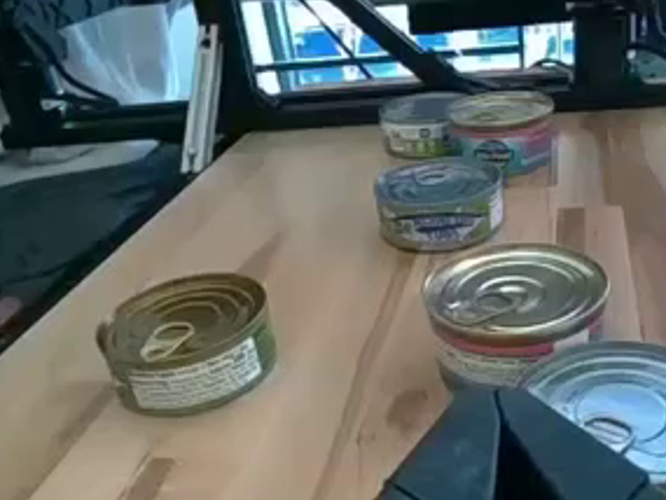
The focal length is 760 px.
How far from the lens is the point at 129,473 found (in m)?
0.342

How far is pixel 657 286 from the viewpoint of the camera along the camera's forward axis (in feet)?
1.299

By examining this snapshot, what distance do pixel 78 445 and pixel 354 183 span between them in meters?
0.315

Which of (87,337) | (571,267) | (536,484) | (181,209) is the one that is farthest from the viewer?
(181,209)

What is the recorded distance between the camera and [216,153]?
784 millimetres

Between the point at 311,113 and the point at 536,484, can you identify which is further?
the point at 311,113

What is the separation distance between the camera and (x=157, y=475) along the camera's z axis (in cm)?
33.8

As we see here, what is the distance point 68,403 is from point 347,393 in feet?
0.476

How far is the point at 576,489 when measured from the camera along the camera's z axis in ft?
0.229

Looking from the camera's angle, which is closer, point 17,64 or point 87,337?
point 87,337

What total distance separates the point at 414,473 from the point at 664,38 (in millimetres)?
710

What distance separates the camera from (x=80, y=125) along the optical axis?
870 mm

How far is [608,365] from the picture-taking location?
29.1 cm

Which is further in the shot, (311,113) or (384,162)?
(311,113)

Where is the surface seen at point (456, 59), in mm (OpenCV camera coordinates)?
(133, -200, 798)

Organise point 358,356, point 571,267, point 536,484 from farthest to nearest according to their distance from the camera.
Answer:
1. point 358,356
2. point 571,267
3. point 536,484

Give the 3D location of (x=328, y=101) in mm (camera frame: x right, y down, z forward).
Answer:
(-1, -154, 807)

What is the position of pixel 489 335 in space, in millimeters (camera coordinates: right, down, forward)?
(67, 36, 314)

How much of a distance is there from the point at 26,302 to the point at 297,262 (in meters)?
0.175

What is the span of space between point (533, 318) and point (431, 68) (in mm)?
473

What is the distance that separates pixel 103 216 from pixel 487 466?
0.637 metres

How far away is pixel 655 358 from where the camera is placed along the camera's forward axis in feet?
0.948

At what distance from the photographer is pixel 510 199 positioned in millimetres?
531
